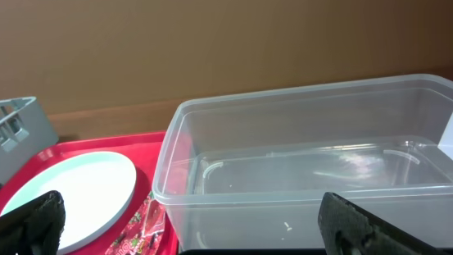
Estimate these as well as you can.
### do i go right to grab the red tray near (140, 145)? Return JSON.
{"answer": false}

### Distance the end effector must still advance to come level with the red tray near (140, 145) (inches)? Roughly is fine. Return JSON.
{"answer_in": 13}

